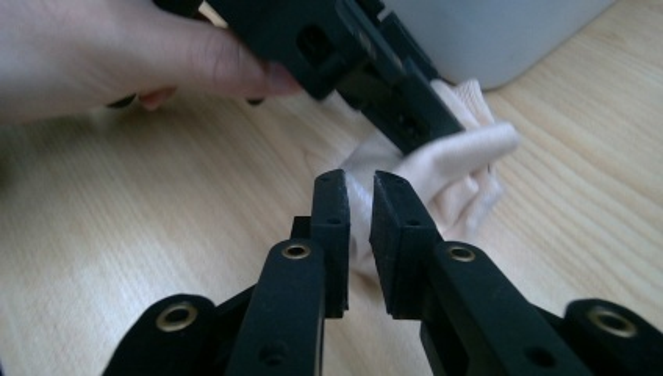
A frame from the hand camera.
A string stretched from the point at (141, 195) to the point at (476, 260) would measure 14.2 cm.
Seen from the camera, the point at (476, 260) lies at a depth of 6.9 cm.
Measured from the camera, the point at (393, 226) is 7.8 cm away.
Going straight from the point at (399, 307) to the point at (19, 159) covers 18.5 cm.
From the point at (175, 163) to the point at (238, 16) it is 9.7 cm.
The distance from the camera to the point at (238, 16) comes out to 8.5 cm.
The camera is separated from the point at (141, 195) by 15.2 cm.
